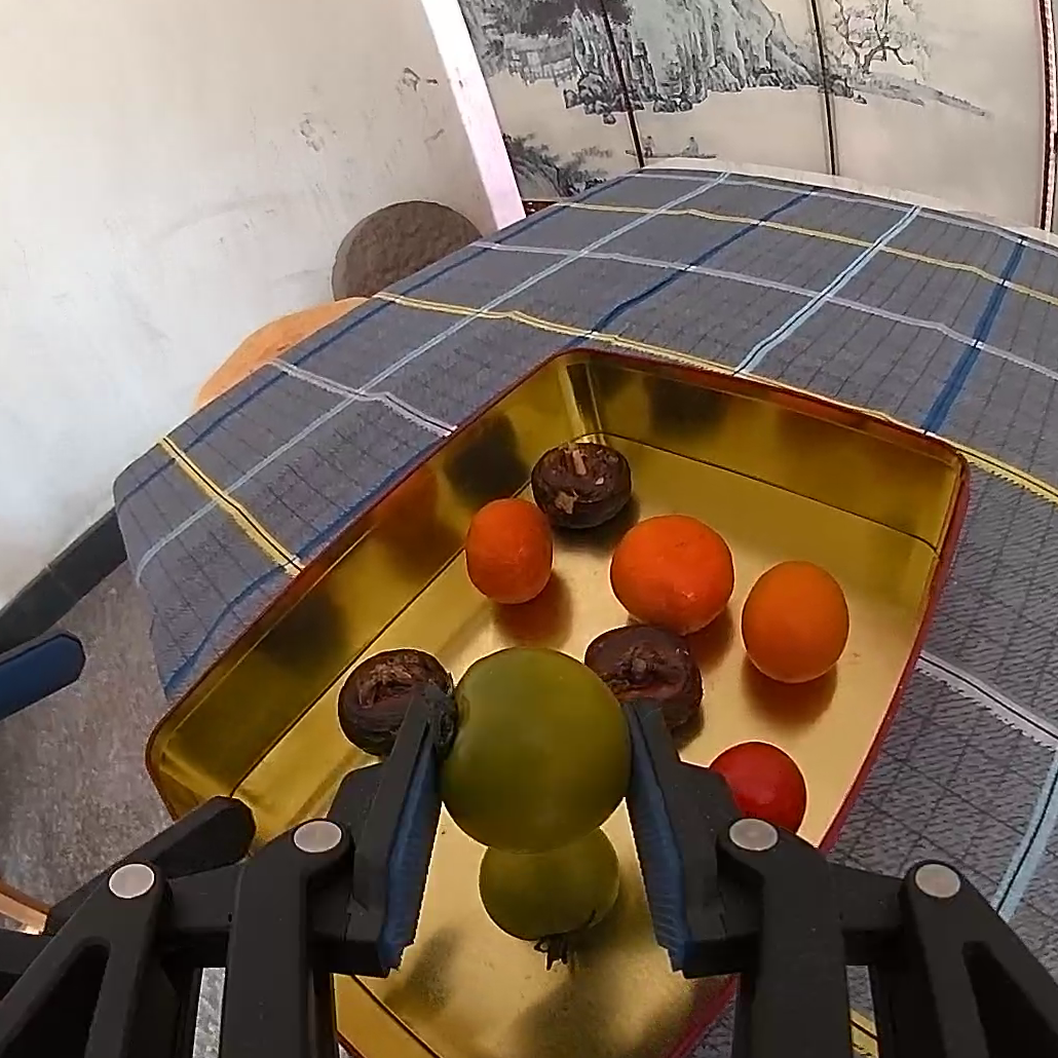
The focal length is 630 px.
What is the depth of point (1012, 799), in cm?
13.5
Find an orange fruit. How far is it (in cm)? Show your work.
Location: (670, 567)
Opposite edges: (616, 549), (731, 595)
Size in the image = √((731 - 616)² + (595 - 549)²) = 124 px
True size ≈ 3.9 cm
Depth = focal length · true size / size in the image = 630 · 3.9 / 124 = 19.8 cm
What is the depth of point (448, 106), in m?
1.445
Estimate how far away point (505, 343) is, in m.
0.378
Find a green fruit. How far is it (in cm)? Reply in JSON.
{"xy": [533, 771], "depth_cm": 9.6}
